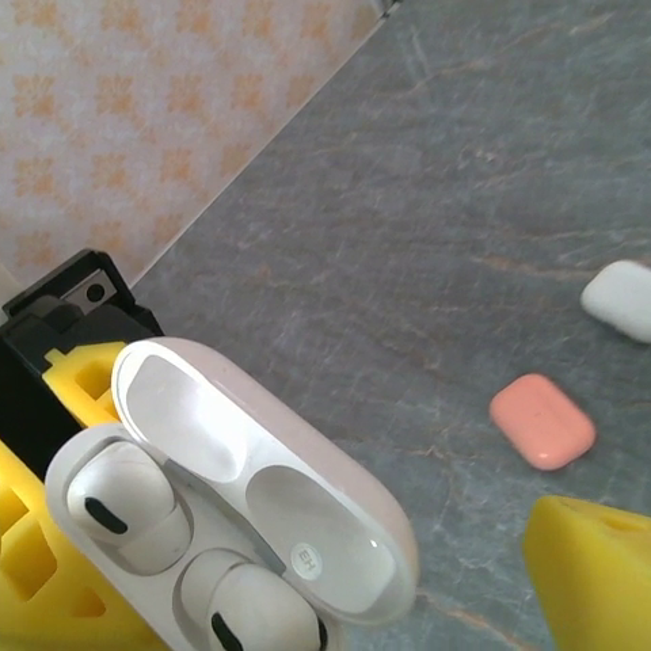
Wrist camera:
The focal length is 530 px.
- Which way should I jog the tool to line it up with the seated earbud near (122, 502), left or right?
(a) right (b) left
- b
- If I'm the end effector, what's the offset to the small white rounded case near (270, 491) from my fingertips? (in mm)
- Right 1 millimetre, up 12 millimetres, back 6 millimetres
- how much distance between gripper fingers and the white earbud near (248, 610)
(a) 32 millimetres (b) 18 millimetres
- b
